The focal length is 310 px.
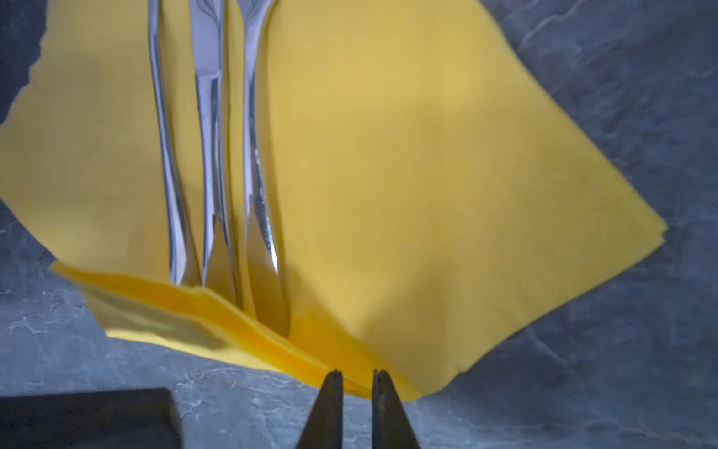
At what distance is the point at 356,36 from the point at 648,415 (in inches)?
5.06

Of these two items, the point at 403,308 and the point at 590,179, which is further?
the point at 403,308

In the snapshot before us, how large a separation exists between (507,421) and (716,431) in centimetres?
4.9

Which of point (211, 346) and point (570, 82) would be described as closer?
point (570, 82)

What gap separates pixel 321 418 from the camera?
72 mm

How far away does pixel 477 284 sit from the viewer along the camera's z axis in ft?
0.301

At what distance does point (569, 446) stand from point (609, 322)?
39 millimetres

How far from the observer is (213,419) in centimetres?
14.8

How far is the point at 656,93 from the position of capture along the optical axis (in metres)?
0.071

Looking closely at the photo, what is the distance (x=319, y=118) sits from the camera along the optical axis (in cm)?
9.7

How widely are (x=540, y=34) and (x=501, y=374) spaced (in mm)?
91

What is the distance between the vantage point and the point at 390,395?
0.271 ft

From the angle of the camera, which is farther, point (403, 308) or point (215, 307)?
point (215, 307)

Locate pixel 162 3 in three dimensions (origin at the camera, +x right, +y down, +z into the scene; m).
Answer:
(-0.072, -0.076, 0.109)

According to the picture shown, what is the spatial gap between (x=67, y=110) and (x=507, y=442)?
0.216m

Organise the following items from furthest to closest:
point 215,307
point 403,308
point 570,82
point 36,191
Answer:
point 36,191, point 215,307, point 403,308, point 570,82

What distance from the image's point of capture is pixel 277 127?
10.2cm

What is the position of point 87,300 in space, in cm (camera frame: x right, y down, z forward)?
(-13.8, 3.6, 15.7)

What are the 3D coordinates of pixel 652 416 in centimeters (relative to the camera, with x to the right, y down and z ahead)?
(8.0, 4.9, 8.6)

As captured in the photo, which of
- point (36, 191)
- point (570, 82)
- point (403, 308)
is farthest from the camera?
point (36, 191)

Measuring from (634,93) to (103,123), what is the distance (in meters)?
0.186

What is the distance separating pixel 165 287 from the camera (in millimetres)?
137

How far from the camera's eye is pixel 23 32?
13.9 centimetres
